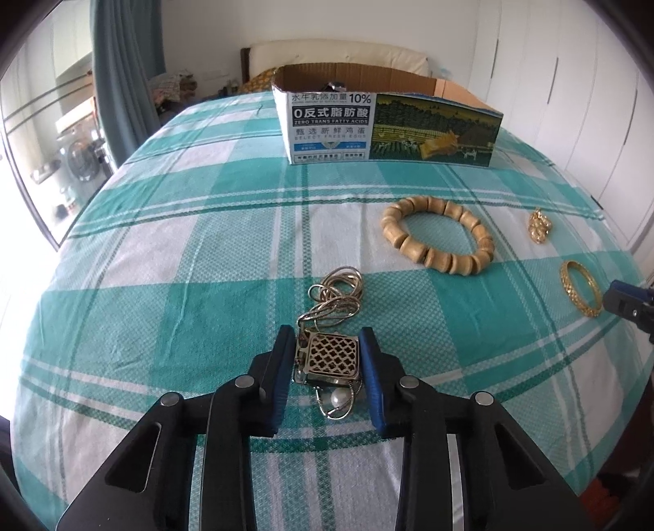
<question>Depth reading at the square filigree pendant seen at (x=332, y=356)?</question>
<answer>10.9 centimetres or so.</answer>
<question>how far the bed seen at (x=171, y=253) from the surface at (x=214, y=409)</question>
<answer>Straight line: 14.1 centimetres.</answer>
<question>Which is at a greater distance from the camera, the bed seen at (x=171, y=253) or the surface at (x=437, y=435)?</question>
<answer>The bed seen at (x=171, y=253) is more distant.</answer>
